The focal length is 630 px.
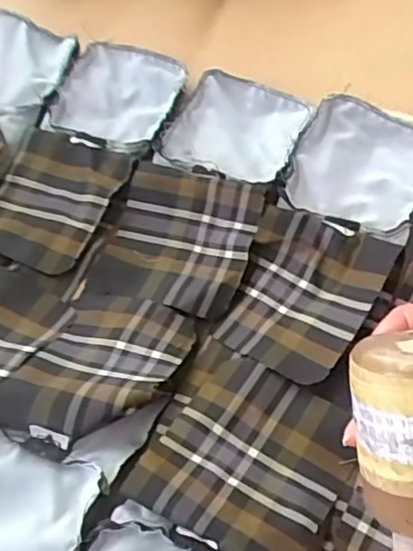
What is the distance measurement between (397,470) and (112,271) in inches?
11.59

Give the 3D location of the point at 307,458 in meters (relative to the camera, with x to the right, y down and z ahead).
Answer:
(0.068, 0.124, 0.415)

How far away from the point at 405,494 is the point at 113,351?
23.4cm

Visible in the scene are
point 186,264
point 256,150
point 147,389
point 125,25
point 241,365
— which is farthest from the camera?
point 125,25

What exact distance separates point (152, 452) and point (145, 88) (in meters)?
0.366

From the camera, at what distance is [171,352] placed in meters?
0.449

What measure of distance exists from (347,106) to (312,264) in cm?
16.4

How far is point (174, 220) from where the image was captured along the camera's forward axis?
1.738 feet

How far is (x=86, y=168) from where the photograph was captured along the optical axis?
1.831 feet

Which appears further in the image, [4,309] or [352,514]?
[4,309]

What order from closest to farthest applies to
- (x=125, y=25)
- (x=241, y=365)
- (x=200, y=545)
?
(x=200, y=545) → (x=241, y=365) → (x=125, y=25)

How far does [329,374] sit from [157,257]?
0.174m

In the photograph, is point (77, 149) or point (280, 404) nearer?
point (280, 404)

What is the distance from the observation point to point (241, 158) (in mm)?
556

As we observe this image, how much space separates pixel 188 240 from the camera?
0.524 meters

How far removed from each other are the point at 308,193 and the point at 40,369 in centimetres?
25.4

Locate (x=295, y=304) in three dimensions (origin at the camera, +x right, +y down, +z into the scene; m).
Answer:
(0.069, 0.023, 0.486)

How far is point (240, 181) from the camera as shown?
0.537m

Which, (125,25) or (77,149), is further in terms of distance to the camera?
(125,25)

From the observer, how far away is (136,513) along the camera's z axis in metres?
0.391

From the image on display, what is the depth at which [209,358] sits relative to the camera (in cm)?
46.9

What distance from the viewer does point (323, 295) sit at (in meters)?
0.487

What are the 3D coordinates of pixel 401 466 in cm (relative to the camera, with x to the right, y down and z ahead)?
(9.1, 8.9, 28.6)
